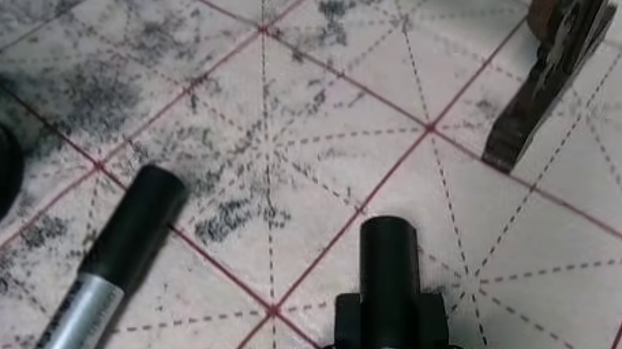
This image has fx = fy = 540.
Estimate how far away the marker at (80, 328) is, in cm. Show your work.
Actual size: about 1.7 cm
Endpoints: (54, 313), (100, 340)
Size in the image = sqrt((100 - 54)^2 + (340 - 313)^2) = 53 px
Depth = focal length * actual size / size in the image = 540 * 1.7 / 53 = 17.3 cm
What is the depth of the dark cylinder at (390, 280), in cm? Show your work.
Actual size: about 4.0 cm
Endpoints: (390, 217), (390, 346)
Size in the image = 346 - 217 = 129 px
Depth = focal length * actual size / size in the image = 540 * 4.0 / 129 = 16.7 cm
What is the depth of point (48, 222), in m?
0.207
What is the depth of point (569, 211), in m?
0.207
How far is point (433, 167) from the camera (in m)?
0.220
